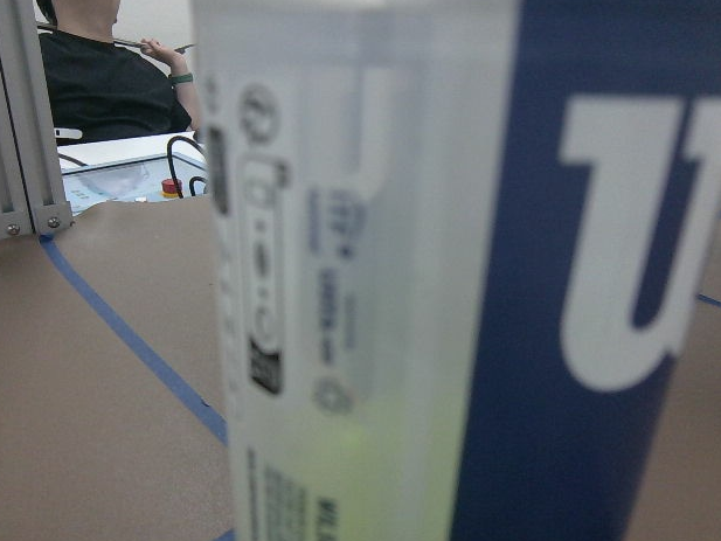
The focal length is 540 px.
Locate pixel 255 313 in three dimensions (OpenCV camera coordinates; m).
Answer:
(-0.018, 0.007, 0.093)

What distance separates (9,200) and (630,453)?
0.500 meters

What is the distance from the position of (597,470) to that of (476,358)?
0.041 metres

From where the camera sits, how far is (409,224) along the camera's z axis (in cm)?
7.5

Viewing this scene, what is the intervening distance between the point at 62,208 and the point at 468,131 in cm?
50.6

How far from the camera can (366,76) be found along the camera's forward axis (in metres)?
0.072

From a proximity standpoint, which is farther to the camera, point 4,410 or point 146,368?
point 146,368

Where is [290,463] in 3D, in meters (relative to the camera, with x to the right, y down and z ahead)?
(-0.013, 0.035, 0.097)

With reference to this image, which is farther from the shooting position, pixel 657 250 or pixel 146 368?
pixel 146 368

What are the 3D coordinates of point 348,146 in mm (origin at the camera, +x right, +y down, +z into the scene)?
(-2, -17, 75)

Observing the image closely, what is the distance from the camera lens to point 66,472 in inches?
10.13

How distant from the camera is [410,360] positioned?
0.081 metres

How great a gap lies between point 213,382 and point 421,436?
0.262 m

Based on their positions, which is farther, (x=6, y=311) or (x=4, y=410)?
(x=6, y=311)

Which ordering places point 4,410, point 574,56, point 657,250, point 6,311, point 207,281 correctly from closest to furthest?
point 574,56 < point 657,250 < point 4,410 < point 6,311 < point 207,281

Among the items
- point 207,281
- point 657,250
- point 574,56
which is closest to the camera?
point 574,56

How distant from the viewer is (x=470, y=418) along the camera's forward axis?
0.083 meters

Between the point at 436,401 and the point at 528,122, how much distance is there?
0.138 ft

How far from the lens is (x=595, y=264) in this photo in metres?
0.078

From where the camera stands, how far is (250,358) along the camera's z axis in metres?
0.097

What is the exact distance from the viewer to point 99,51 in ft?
4.375

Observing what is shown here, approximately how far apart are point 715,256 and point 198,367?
51.9 centimetres

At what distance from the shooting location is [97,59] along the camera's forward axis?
133.0cm
